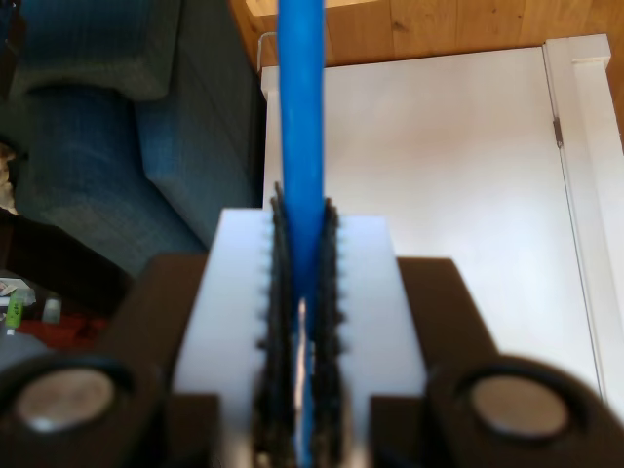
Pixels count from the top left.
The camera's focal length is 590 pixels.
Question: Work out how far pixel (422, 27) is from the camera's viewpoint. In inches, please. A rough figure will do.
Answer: about 70 in

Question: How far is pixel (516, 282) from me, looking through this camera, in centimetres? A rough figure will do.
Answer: about 166 cm

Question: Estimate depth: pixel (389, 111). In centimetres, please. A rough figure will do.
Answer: about 188 cm

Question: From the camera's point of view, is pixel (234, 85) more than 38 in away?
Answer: yes

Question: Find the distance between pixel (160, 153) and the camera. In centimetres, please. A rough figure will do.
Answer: about 113 cm

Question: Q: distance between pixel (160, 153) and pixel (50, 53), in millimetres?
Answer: about 247 mm

